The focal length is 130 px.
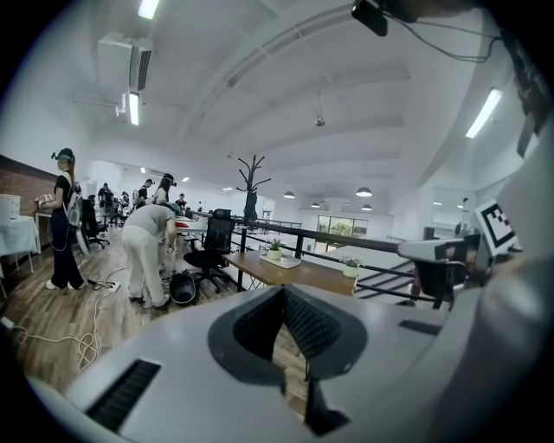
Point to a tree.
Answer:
(251,185)

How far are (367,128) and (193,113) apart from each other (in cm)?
428.6

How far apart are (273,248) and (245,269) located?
33.8 centimetres

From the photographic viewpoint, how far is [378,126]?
2.283 meters

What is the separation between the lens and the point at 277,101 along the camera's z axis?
225.4 cm

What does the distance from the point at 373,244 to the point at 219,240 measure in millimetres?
1971

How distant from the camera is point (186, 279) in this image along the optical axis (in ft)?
4.774

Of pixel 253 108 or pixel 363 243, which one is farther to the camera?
pixel 253 108

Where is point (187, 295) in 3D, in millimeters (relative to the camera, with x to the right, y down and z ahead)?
(-1133, 928, 1304)

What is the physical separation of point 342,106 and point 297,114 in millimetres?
1042

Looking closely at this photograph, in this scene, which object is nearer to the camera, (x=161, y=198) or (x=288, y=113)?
(x=161, y=198)

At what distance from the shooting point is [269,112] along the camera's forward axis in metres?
2.589

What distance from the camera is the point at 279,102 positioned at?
227.5 centimetres

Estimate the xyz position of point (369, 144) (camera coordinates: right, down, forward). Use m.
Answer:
(2.585, -2.182, 2.982)

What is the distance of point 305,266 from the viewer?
1.033 m

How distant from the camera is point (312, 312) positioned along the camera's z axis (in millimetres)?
70

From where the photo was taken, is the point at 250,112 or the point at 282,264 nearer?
the point at 282,264

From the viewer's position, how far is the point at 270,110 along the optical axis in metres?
2.534
